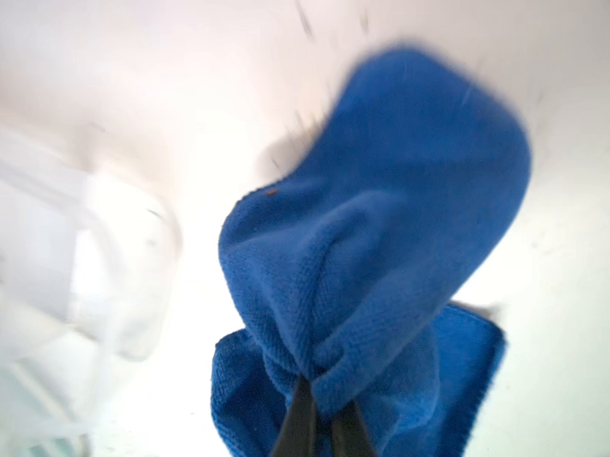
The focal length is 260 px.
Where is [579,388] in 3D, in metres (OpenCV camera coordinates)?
(0.153, 0.083, 0.134)

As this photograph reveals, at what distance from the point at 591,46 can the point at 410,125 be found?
8.4cm

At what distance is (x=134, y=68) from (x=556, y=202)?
0.26 meters

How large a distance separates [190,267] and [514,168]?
20.4cm

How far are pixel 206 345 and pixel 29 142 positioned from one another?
19.6cm

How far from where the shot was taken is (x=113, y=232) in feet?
0.66

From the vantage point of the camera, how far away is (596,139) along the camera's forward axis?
0.371 ft

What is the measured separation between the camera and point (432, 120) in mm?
125

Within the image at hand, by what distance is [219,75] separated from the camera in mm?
159

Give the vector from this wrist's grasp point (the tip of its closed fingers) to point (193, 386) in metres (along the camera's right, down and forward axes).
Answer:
(-0.092, 0.065, 0.111)

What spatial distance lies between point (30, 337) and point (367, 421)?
312mm

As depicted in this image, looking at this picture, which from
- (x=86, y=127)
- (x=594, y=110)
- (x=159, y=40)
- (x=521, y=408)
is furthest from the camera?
(x=86, y=127)

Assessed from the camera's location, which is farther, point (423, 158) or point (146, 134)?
point (146, 134)

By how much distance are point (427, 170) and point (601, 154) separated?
0.264 feet

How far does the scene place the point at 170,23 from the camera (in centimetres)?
16.1

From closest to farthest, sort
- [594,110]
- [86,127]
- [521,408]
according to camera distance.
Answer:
[594,110] → [521,408] → [86,127]

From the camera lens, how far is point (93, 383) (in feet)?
0.77

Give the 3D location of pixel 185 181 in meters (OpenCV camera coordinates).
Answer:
(-0.079, -0.030, 0.176)

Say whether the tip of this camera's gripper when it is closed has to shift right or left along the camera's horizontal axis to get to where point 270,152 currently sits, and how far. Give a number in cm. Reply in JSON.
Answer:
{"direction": "left", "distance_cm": 2.7}

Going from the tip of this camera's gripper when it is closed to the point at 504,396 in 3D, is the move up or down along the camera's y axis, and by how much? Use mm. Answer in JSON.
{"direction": "down", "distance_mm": 43}

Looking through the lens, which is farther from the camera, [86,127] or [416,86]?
[86,127]

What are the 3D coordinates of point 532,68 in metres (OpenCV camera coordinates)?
(0.109, -0.072, 0.115)

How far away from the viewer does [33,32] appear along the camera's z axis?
0.617 ft

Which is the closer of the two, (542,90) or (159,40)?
(542,90)

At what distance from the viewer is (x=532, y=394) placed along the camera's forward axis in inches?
5.57

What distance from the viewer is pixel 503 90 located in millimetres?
120

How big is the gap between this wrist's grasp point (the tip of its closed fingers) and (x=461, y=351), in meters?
0.10
